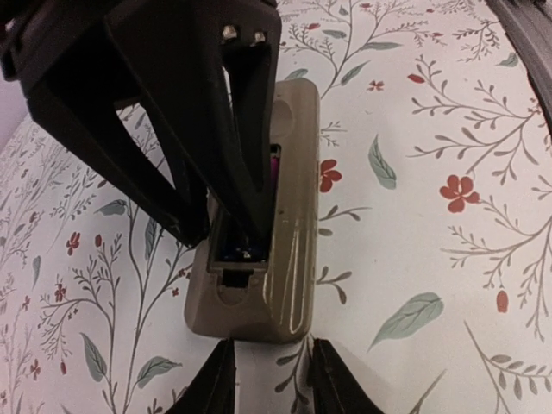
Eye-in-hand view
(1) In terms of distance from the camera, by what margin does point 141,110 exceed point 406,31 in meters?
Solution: about 0.046 meters
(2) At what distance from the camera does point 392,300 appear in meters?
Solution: about 0.098 meters
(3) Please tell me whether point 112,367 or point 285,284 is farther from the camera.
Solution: point 112,367
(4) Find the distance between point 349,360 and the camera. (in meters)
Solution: about 0.092 meters
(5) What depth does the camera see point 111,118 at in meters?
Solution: about 0.076 meters
